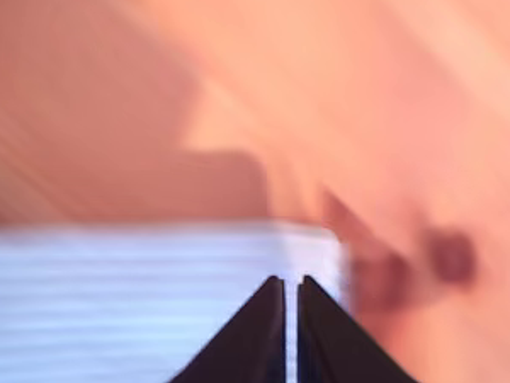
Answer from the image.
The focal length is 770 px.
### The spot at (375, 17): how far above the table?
0.0 in

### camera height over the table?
7.0 in

